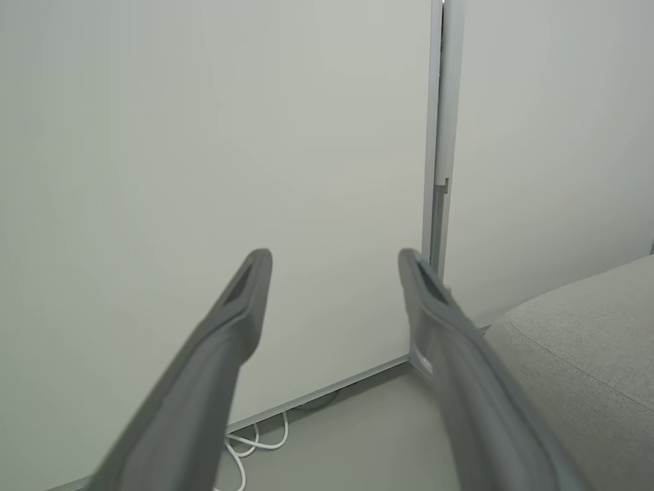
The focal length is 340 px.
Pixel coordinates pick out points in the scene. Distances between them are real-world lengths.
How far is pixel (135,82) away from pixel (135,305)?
approx. 325 millimeters
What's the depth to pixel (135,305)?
approx. 530 millimeters
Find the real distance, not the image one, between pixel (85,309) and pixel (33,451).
approx. 255 millimeters
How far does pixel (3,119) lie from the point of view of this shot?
approx. 406 millimeters
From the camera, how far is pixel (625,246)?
approx. 1119 millimeters
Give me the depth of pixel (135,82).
approx. 449 millimeters
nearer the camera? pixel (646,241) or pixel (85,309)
pixel (85,309)
